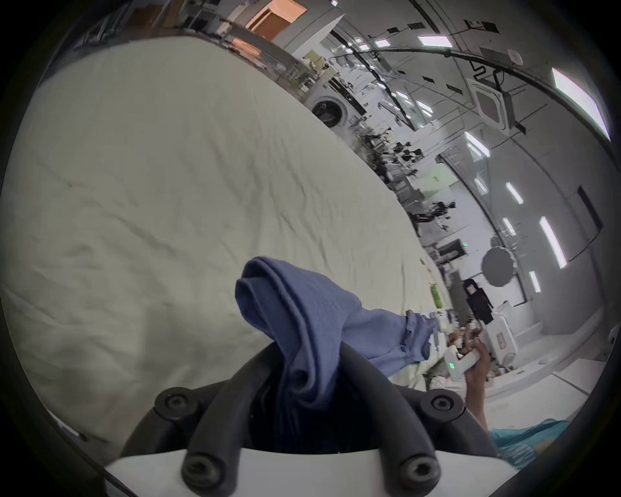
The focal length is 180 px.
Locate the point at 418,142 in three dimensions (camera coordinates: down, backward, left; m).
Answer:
(-4.075, -5.435, -4.092)

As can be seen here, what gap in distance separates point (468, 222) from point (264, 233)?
228.39 inches

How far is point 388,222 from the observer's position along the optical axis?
728 mm

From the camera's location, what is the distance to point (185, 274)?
0.137 meters

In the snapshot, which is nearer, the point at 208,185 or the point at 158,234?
the point at 158,234

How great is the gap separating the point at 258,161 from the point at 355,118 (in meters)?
2.031

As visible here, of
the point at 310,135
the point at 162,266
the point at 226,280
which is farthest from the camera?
the point at 310,135

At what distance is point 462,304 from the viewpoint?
2677mm

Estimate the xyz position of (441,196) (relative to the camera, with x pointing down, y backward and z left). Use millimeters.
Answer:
(-1572, -4443, -3910)

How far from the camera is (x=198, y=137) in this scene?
0.197 meters

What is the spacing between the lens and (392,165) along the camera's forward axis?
4543mm

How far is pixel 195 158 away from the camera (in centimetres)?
18.5

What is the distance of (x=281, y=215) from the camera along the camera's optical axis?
0.270 m

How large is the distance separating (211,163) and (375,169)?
525.9cm

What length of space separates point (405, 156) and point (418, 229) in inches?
82.16

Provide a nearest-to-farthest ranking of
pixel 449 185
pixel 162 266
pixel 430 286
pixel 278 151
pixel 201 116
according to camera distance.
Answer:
pixel 162 266
pixel 201 116
pixel 278 151
pixel 430 286
pixel 449 185

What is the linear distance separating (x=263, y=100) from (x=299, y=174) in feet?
1.030

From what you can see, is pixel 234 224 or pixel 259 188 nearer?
pixel 234 224

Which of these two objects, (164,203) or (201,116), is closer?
(164,203)

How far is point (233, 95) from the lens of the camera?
0.311 m

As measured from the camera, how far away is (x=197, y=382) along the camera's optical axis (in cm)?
10.6

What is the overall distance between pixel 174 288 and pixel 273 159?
10.99 inches

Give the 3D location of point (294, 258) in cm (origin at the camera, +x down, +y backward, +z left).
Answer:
(1.3, -25.6, 2.4)
